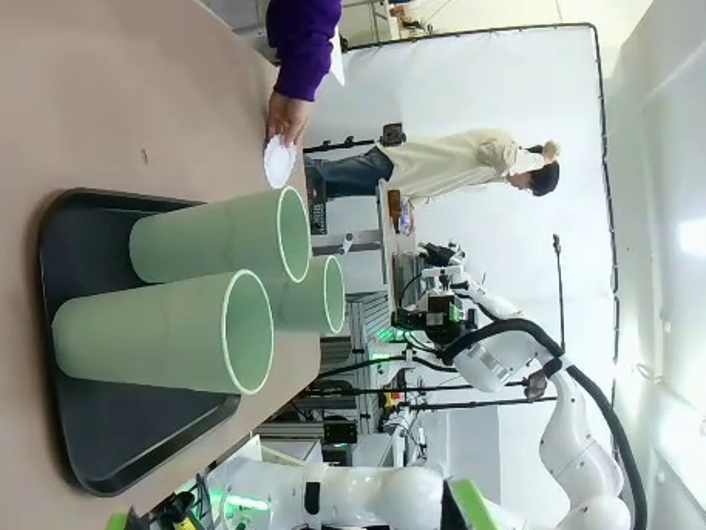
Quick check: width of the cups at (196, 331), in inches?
2.8 inches.
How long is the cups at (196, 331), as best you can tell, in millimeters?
171 millimeters.
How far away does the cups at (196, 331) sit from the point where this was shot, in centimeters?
35.3 centimeters.
